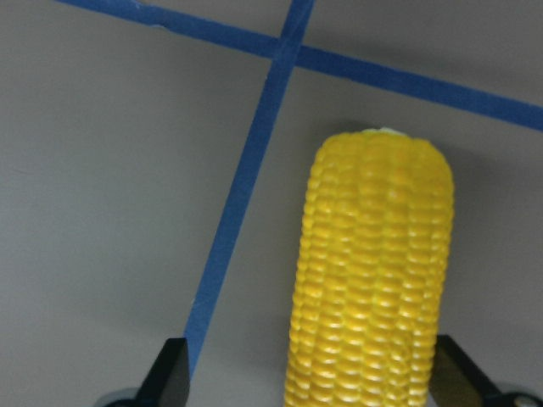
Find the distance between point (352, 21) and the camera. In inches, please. 6.7
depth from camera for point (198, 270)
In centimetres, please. 17.2
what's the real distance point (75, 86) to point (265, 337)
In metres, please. 0.144
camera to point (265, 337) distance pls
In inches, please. 6.6
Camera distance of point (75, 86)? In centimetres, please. 18.3
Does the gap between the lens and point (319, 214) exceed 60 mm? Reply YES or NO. YES.
